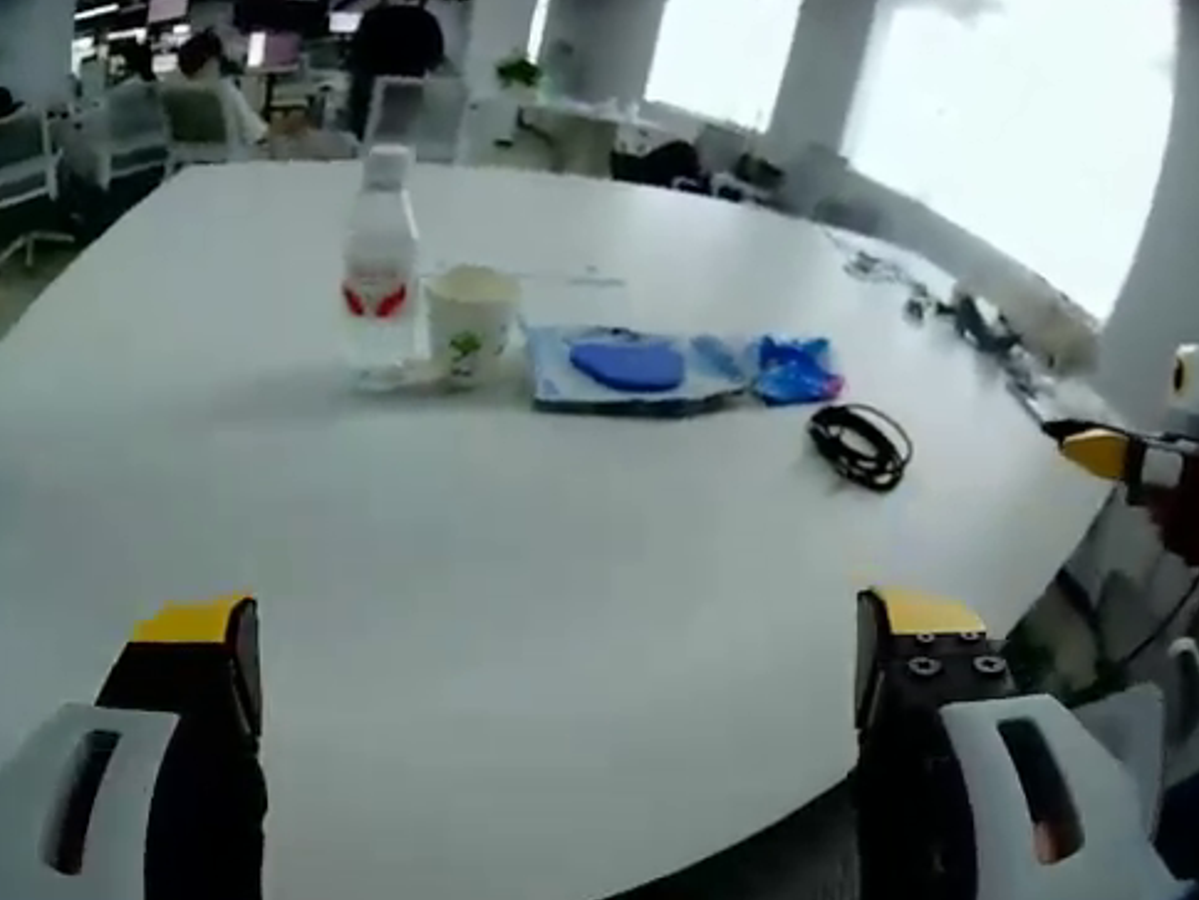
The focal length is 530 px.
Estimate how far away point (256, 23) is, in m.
2.288
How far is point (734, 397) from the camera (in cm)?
47.0
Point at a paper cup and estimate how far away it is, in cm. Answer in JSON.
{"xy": [471, 301], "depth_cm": 35.9}
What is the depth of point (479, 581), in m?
0.265
